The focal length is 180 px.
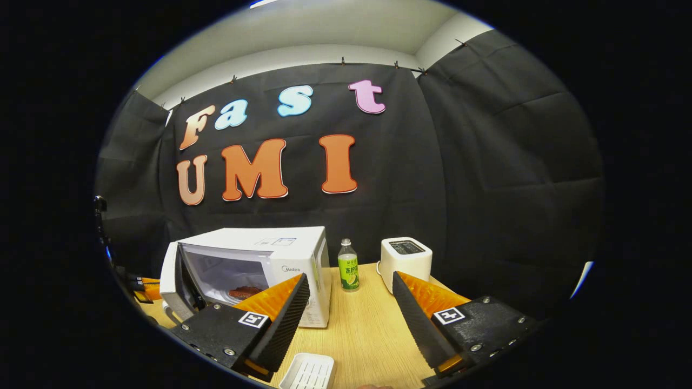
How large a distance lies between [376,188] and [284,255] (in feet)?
1.886

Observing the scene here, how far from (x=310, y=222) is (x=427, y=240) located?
58.5 centimetres

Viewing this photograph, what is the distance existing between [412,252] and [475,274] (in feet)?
1.710

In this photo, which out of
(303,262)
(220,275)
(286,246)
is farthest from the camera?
(220,275)

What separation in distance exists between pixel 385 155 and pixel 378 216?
1.081ft

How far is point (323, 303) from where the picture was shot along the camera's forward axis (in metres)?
0.308

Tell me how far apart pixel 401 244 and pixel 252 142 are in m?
0.822

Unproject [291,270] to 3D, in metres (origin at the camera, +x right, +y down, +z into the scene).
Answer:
(-0.099, 0.145, 0.271)

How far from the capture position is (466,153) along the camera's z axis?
0.672m

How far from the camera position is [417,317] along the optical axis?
7.3cm

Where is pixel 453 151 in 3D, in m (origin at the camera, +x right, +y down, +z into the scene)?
(0.553, -0.282, 0.748)

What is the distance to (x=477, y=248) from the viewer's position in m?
0.607

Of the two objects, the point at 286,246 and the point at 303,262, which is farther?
the point at 286,246

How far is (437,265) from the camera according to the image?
2.595 ft

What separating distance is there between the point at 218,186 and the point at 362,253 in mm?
814

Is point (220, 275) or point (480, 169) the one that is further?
point (480, 169)

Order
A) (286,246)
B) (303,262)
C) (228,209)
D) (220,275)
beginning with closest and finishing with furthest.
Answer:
(303,262) → (286,246) → (220,275) → (228,209)

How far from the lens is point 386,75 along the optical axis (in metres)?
0.802

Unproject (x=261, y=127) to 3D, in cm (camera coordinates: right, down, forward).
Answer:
(-42.9, -40.6, 72.1)

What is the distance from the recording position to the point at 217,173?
0.700 metres

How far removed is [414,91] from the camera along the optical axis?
0.818 m

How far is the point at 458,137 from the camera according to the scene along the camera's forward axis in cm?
70.3

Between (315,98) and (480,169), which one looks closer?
(480,169)
